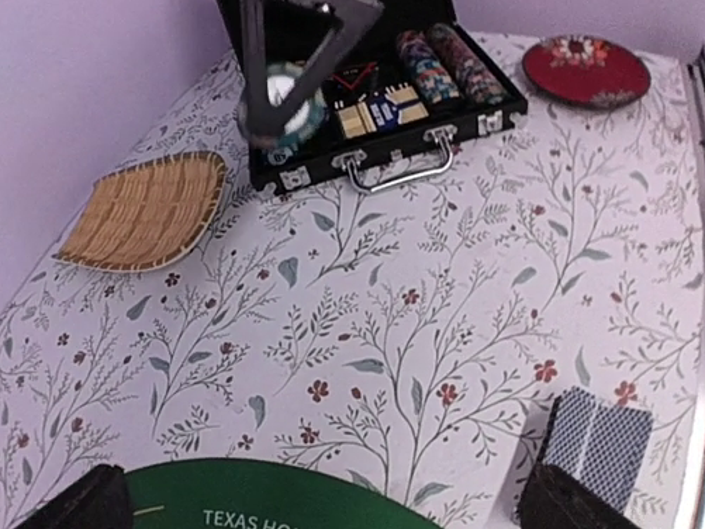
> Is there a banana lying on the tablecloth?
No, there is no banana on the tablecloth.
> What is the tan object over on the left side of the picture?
It looks like a shallow woven basket or tray.
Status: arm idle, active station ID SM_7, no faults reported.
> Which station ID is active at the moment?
The active station ID is SM_7.
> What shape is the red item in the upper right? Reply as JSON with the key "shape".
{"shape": "round"}
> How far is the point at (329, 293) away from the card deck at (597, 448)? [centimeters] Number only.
24.3
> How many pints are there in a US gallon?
There are 8 pints in a US gallon.
